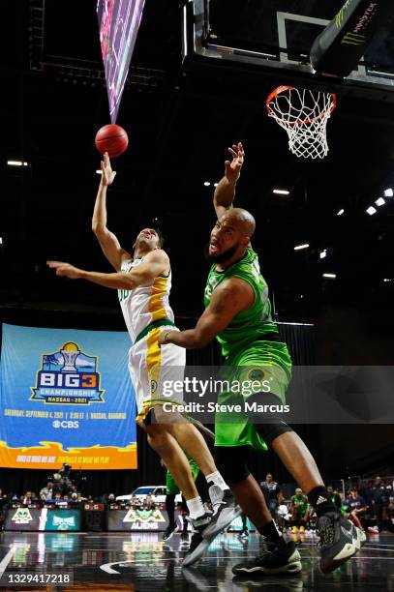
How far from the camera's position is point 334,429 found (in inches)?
763

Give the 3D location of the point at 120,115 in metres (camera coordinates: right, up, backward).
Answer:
(-1.46, 3.44, -11.07)

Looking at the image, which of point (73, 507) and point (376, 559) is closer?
point (376, 559)

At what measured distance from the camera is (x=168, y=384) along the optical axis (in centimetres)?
387

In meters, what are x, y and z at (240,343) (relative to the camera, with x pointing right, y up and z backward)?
(0.23, -0.25, -3.05)

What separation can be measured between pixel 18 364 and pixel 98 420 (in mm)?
2857

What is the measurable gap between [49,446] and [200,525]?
14.0m

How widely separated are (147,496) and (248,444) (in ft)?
45.7

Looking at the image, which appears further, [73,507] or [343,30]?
[73,507]

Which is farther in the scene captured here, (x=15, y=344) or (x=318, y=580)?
(x=15, y=344)

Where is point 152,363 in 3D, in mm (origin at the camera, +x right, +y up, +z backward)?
(-299, -451, -3900)

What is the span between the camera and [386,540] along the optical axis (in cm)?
835

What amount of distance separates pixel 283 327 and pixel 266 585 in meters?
19.0

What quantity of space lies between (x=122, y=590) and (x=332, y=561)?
0.82m

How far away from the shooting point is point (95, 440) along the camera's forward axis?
16.8 metres

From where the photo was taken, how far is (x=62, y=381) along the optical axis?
17.3m

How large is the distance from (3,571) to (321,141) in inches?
272

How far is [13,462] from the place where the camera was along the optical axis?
16156mm

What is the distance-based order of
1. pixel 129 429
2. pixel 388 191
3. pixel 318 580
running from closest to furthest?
pixel 318 580 → pixel 388 191 → pixel 129 429

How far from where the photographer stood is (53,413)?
16.8 metres

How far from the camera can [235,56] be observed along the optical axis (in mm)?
5738

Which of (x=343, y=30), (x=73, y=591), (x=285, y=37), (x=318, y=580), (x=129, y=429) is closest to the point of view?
(x=73, y=591)

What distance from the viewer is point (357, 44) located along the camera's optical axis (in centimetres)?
523
